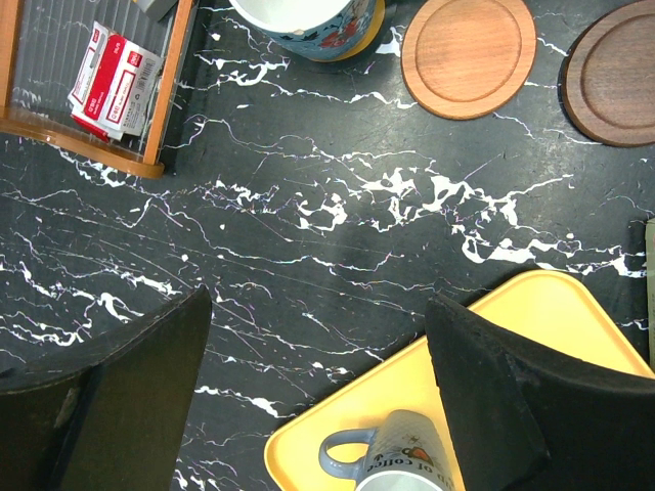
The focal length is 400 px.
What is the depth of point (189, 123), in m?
0.341
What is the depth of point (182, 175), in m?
0.351
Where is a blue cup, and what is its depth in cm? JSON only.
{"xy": [319, 30], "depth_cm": 20.7}
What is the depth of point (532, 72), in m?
0.274
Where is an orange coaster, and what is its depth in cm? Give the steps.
Pixel: (469, 50)
Edge pixels: (402, 59), (533, 59)
Apparent span = 533 - 402 = 131 px
Physical span ≈ 8.7 cm
Depth = focal length × physical span / apparent span = 400 × 8.7 / 131 = 26.6 cm
